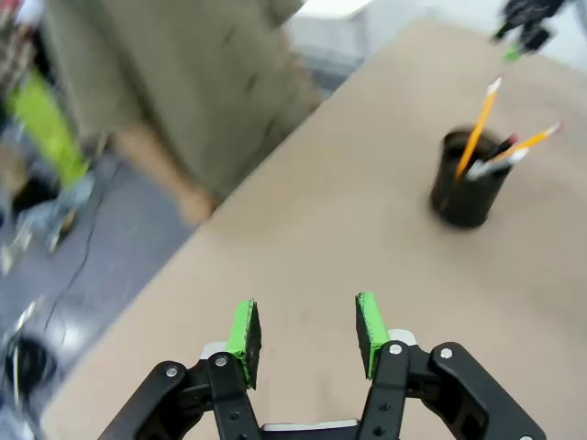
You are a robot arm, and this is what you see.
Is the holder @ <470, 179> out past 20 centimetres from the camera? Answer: Yes
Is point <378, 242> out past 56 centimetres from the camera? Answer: No
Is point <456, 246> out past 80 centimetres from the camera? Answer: No
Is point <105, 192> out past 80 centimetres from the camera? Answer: Yes
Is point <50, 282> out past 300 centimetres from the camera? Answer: No
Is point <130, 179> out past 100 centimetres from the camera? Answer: Yes
